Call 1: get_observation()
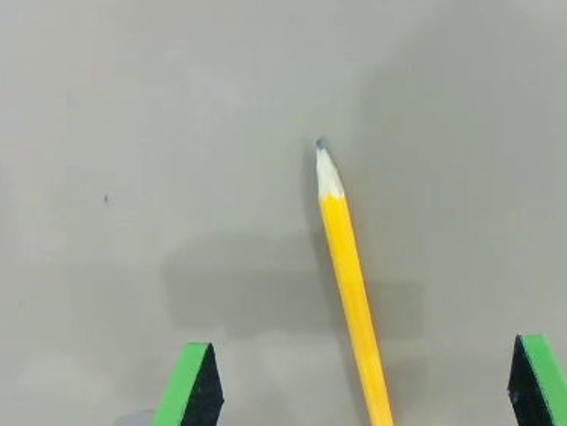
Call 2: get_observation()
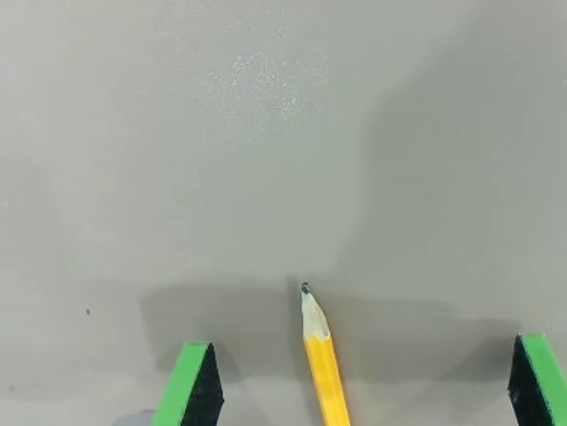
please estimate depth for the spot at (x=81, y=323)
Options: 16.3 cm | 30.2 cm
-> 16.3 cm
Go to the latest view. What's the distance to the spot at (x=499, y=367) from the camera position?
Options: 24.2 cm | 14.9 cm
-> 14.9 cm
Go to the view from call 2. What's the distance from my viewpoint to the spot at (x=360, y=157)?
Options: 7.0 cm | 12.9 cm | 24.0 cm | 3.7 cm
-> 12.9 cm
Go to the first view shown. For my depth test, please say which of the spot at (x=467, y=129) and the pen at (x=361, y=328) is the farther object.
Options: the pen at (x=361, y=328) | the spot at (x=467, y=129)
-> the pen at (x=361, y=328)
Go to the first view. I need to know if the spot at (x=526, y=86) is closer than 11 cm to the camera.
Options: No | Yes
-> No
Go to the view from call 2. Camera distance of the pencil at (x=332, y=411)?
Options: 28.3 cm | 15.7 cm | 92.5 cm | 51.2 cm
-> 15.7 cm
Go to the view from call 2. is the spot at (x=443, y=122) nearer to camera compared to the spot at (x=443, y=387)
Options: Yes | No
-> Yes
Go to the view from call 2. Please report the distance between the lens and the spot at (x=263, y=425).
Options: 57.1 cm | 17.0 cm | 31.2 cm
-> 17.0 cm
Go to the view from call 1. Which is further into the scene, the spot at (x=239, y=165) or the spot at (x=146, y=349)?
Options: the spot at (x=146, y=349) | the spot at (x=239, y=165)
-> the spot at (x=146, y=349)
